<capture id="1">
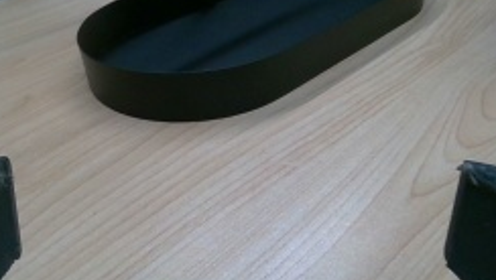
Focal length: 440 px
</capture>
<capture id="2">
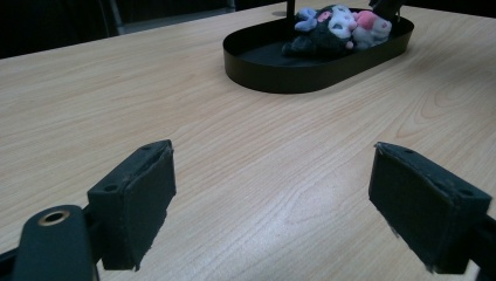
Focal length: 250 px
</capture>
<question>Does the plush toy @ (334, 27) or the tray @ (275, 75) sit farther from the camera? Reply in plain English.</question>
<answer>The plush toy is further away.</answer>
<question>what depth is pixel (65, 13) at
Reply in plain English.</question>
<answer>Pixel (65, 13) sits about 50.1 inches away.</answer>
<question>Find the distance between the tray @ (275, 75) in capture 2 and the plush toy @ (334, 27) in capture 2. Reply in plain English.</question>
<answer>They're about 4.9 inches apart.</answer>
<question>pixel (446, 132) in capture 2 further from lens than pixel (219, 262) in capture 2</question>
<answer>Yes</answer>
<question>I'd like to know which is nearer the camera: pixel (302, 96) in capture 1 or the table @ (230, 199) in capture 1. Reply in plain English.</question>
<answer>Pretty sure it's the table @ (230, 199) in capture 1.</answer>
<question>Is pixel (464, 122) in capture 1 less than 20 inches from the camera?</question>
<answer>Yes</answer>
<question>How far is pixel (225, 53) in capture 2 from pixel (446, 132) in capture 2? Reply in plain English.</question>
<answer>approx 9.0 inches</answer>
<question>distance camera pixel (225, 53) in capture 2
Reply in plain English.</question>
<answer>Its depth is about 11.5 inches.</answer>
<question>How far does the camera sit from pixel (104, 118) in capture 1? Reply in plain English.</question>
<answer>It's roughly 10.0 inches from the lens.</answer>
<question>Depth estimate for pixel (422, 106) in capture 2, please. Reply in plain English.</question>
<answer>About 9.7 inches from the camera.</answer>
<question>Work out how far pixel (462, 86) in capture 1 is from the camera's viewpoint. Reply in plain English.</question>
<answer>Somewhere near 10.5 inches.</answer>
